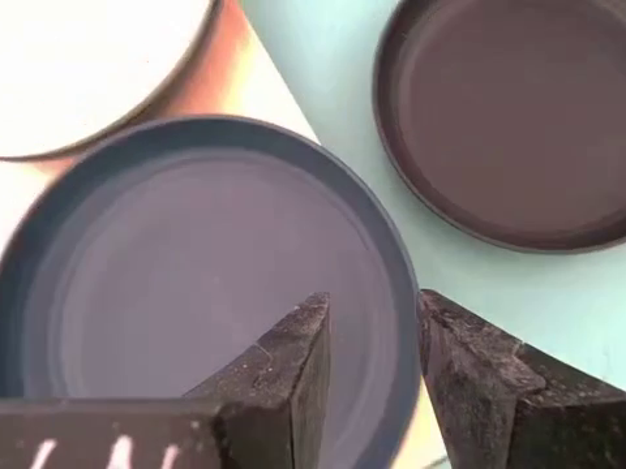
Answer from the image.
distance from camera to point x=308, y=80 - 27.2 centimeters
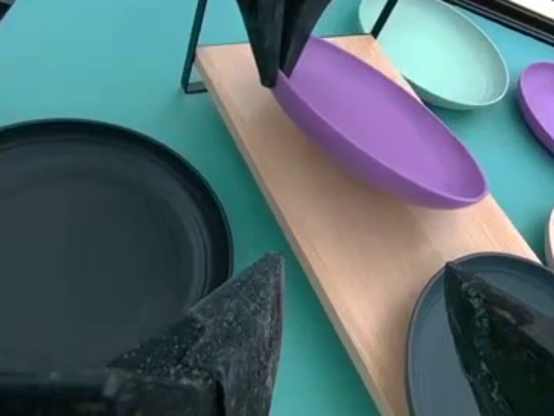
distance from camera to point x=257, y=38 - 28.9 centimeters
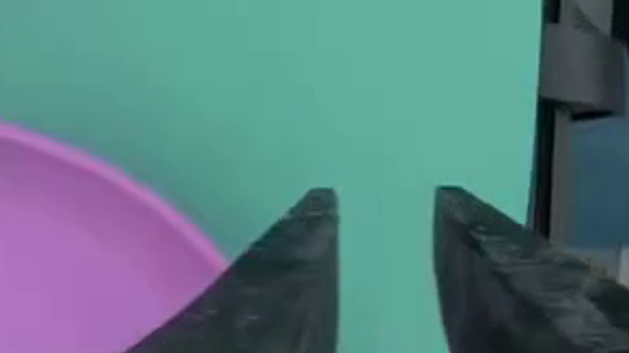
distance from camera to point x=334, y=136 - 20.3 centimeters
